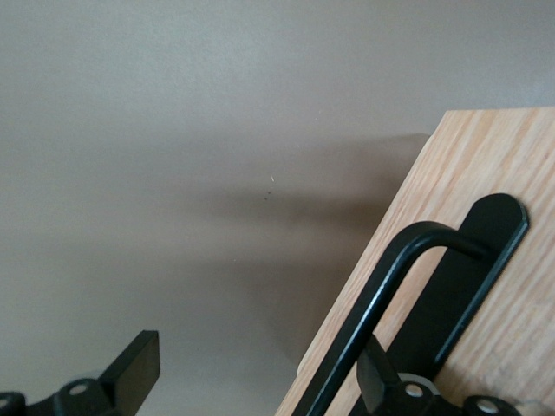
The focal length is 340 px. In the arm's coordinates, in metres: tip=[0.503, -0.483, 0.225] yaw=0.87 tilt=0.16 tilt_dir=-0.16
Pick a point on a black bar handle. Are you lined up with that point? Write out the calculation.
Black bar handle: pixel (381, 312)
Going straight down, the gripper lands at: (251, 199)
Gap right in the picture ≈ 0.047 m
Gap up in the picture ≈ 0.024 m (measured in the arm's xy plane; from this camera angle, the point appears below the landing spot)
Picture right, in the arm's axes = (cos(yaw), sin(yaw)) = (cos(0.87), sin(0.87)) = (0.645, 0.764)
Picture up, in the arm's axes = (-sin(yaw), cos(yaw)) = (-0.764, 0.645)
Move = gap right * picture right + gap up * picture up = 0.047 * (0.645, 0.764) + 0.024 * (-0.764, 0.645) = (0.012, 0.051) m
Target = tip + move = (0.503, -0.483) + (0.012, 0.051) = (0.515, -0.432) m
Distance to move = sqrt(0.012^2 + 0.051^2) = 0.052 m
Lined up (within 0.02 m)? 0.052 >= 0.02, so no
